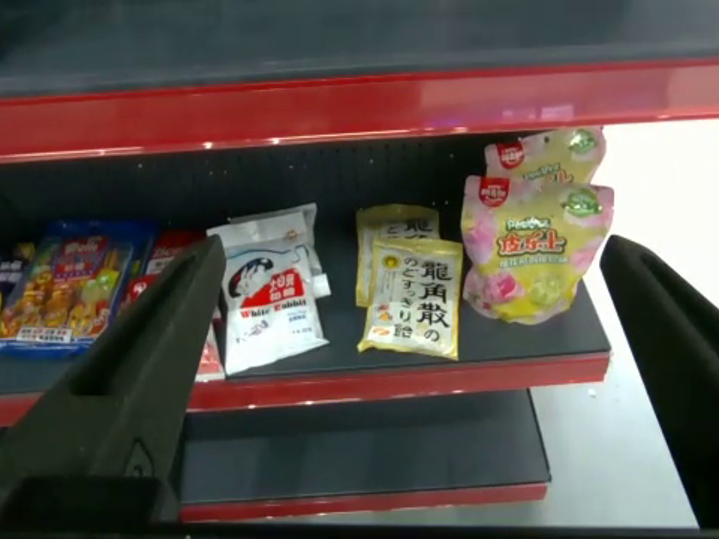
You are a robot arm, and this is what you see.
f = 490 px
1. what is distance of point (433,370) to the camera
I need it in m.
Roughly 0.64 m.
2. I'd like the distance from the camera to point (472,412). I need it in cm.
Roughly 102 cm.
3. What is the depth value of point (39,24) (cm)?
Roughly 39 cm.
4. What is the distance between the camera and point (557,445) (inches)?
Roughly 41 in.
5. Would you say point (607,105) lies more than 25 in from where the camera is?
No.
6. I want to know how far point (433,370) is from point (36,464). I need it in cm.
Roughly 61 cm.
